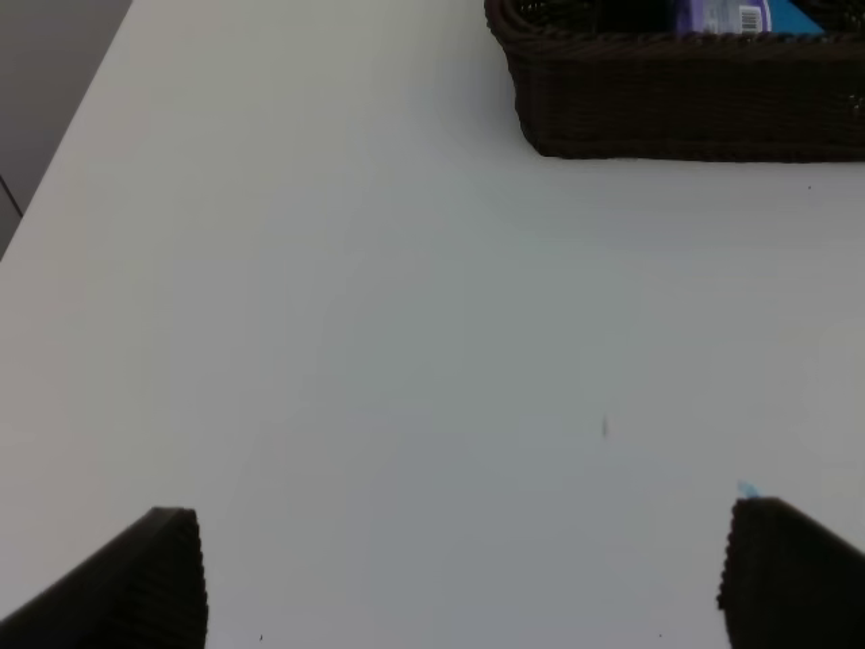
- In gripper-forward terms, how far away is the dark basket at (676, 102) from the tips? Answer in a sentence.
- The approach-axis offset between the TCP and the dark basket at (676, 102) is 38.6 cm.
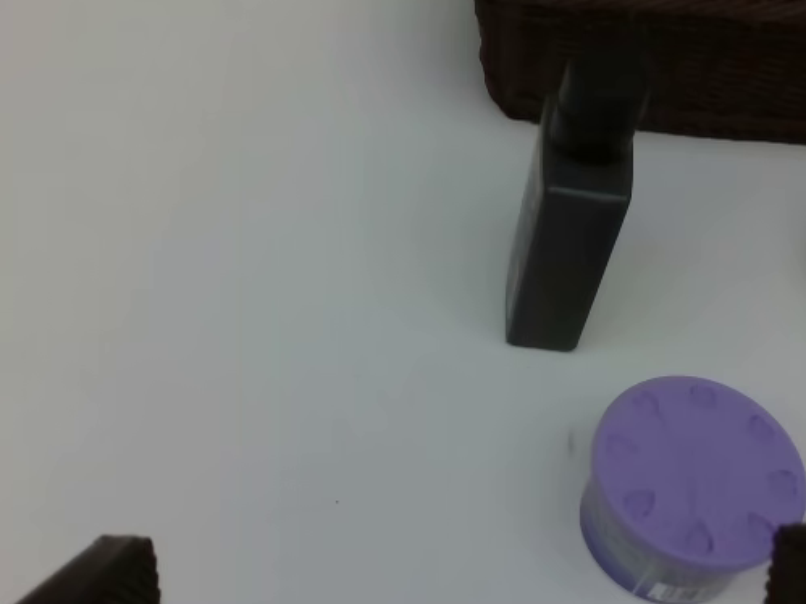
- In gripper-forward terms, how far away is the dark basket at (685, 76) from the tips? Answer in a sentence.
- The approach-axis offset between the TCP and the dark basket at (685, 76) is 38.9 cm.
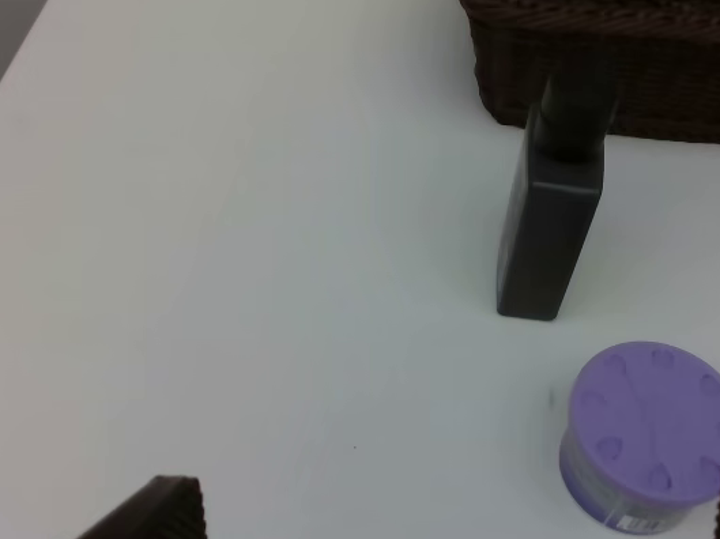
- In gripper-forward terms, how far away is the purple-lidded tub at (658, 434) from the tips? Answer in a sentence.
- The approach-axis offset between the TCP and the purple-lidded tub at (658, 434) is 19.3 cm.
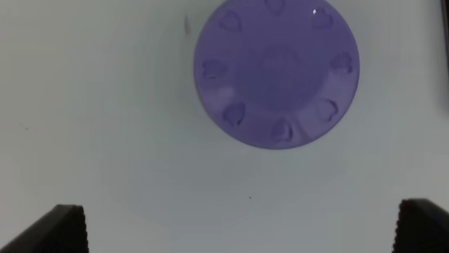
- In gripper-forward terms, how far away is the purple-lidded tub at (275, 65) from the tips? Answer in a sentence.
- The approach-axis offset between the TCP and the purple-lidded tub at (275, 65) is 10.8 cm.
